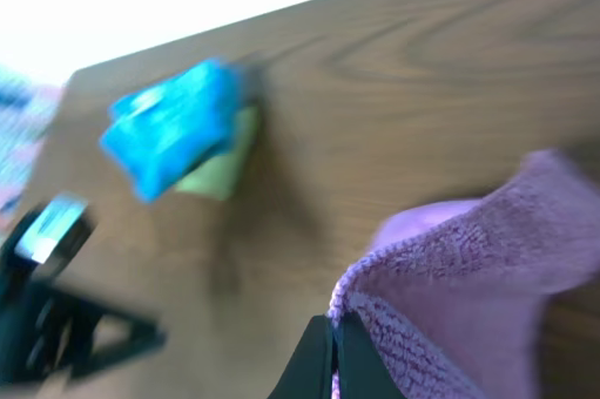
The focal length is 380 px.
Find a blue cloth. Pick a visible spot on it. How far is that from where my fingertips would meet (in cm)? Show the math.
Where the fingertips would meet: pixel (328, 343), depth ≈ 9.5 cm
Blue cloth: pixel (169, 130), depth ≈ 43.1 cm
Ahead = object depth - fingertip depth = 43.1 - 9.5 = 33.6 cm
Right of the fingertips ≈ -18.0 cm
Down from the fingertips ≈ -11.8 cm
Distance = sqrt(ahead^2 + right^2 + down^2) = sqrt(33.6^2 + (-18.0)^2 + (-11.8)^2) = 39.9 cm
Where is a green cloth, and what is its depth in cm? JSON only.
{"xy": [210, 181], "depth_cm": 43.1}
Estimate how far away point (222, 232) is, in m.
0.43
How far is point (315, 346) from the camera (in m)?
0.07
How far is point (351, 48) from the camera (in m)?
0.42
